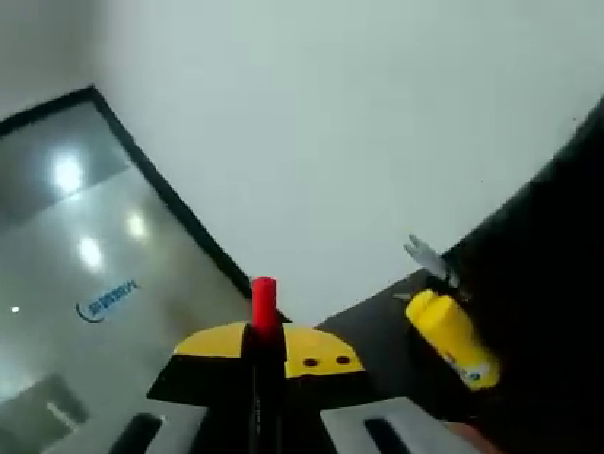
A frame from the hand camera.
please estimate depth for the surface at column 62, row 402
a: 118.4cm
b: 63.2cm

b

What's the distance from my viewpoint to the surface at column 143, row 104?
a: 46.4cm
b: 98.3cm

b

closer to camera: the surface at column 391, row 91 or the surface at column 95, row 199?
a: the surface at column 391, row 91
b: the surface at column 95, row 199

a

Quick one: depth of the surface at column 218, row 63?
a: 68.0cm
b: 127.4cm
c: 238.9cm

a

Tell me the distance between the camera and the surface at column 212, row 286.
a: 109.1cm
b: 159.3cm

a

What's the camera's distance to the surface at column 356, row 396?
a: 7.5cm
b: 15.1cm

a

